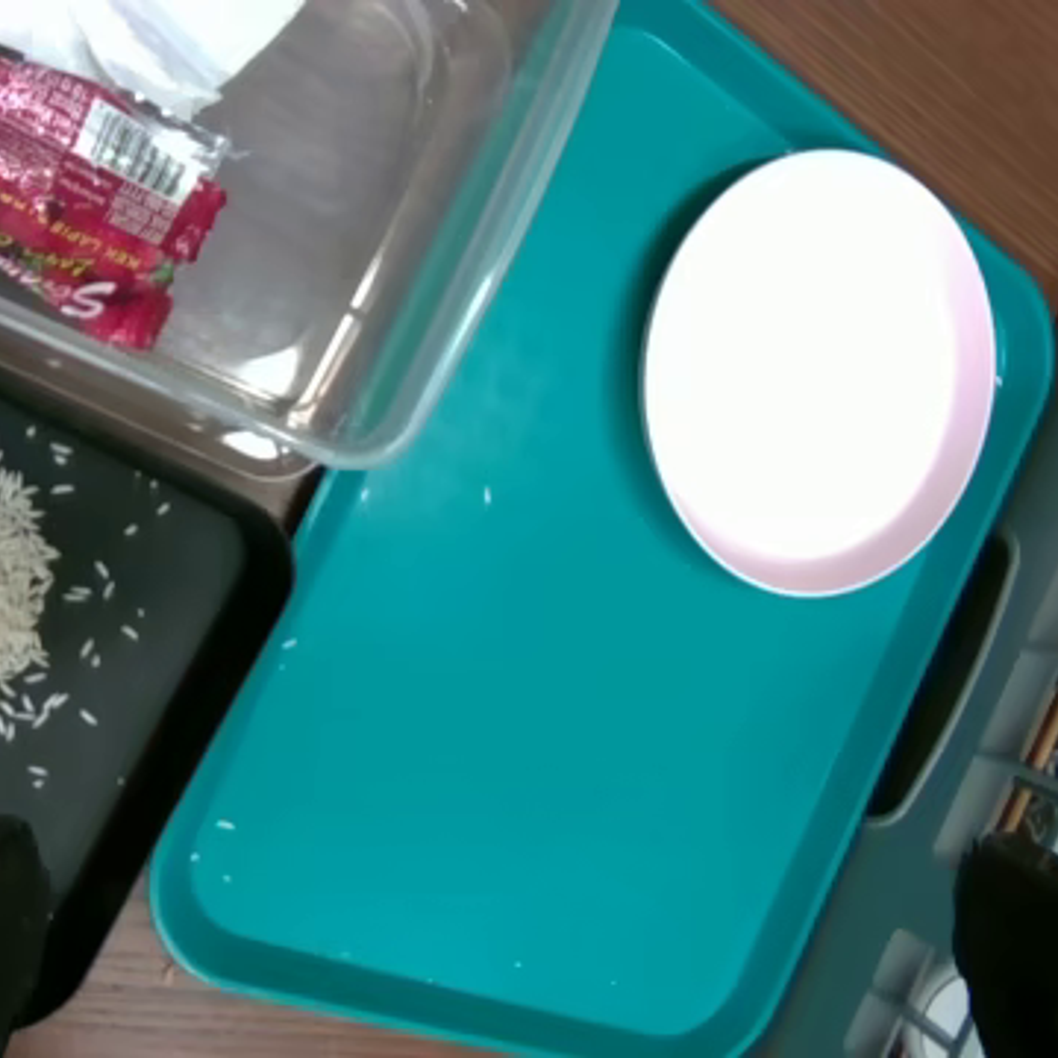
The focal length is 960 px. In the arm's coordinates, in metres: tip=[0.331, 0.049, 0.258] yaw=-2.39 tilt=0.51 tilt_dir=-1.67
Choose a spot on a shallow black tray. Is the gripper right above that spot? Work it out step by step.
Shallow black tray: at (204, 562)
Going straight down, the gripper lands at: (212, 534)
Gap right in the picture ≈ -0.002 m
Gap up in the picture ≈ -0.010 m
Picture right, in the arm's axes = (cos(yaw), sin(yaw)) = (cos(-2.39), sin(-2.39)) = (-0.731, -0.683)
Picture up, in the arm's axes = (-sin(yaw), cos(yaw)) = (0.683, -0.731)
Move = gap right · picture right + gap up · picture up = -0.002 · (-0.731, -0.683) + (-0.010) · (0.683, -0.731) = (-0.005, 0.009) m
Goal = tip + move = (0.331, 0.049) + (-0.005, 0.009) = (0.326, 0.058) m
Length of the move = √((-0.005)² + 0.009²) = 0.010 m
Lined up (within 0.02 m)? 0.010 < 0.02, so yes
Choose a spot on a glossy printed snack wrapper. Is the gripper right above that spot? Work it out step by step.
Glossy printed snack wrapper: at (69, 180)
Going straight down, the gripper lands at: (212, 534)
Gap right in the picture ≈ -0.041 m
Gap up in the picture ≈ 0.108 m
Picture right, in the arm's axes = (cos(yaw), sin(yaw)) = (cos(-2.39), sin(-2.39)) = (-0.731, -0.683)
Picture up, in the arm's axes = (-sin(yaw), cos(yaw)) = (0.683, -0.731)
Move = gap right · picture right + gap up · picture up = -0.041 · (-0.731, -0.683) + 0.108 · (0.683, -0.731) = (0.104, -0.051) m
Goal = tip + move = (0.331, 0.049) + (0.104, -0.051) = (0.435, -0.002) m
Length of the move = √(0.104² + (-0.051)²) = 0.116 m
Lined up (within 0.02 m)? 0.116 ≥ 0.02, so no
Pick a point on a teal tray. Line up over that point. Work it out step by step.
Teal tray: at (498, 853)
Going straight down, the gripper lands at: (212, 534)
Gap right in the picture ≈ 0.112 m
Gap up in the picture ≈ -0.139 m
Picture right, in the arm's axes = (cos(yaw), sin(yaw)) = (cos(-2.39), sin(-2.39)) = (-0.731, -0.683)
Picture up, in the arm's axes = (-sin(yaw), cos(yaw)) = (0.683, -0.731)
Move = gap right · picture right + gap up · picture up = 0.112 · (-0.731, -0.683) + (-0.139) · (0.683, -0.731) = (-0.177, 0.025) m
Goal = tip + move = (0.331, 0.049) + (-0.177, 0.025) = (0.154, 0.074) m
Length of the move = √((-0.177)² + 0.025²) = 0.179 m
Already lined up (within 0.02 m)? 0.179 ≥ 0.02, so no
